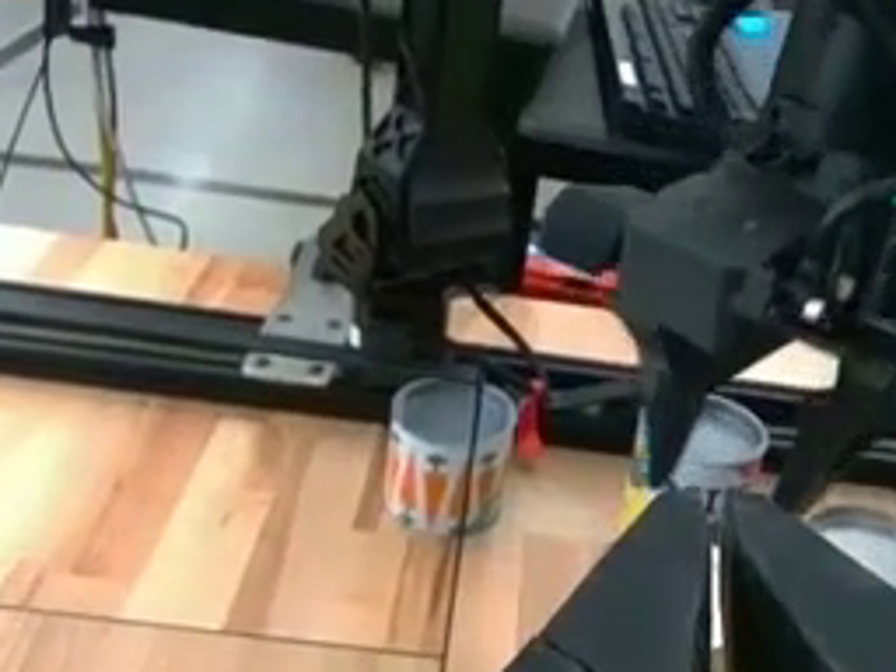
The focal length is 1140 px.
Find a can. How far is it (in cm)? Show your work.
Pixel: (442, 470)
Edge pixels: (436, 534), (458, 382)
Size in pixels = √((458 - 436)² + (534 - 382)²) = 154 px
Actual size ≈ 8.1 cm
Depth = focal length × actual size / size in pixels = 1140 × 8.1 / 154 = 60.0 cm
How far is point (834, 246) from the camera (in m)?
0.359
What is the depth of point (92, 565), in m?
0.526
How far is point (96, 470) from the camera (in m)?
0.583
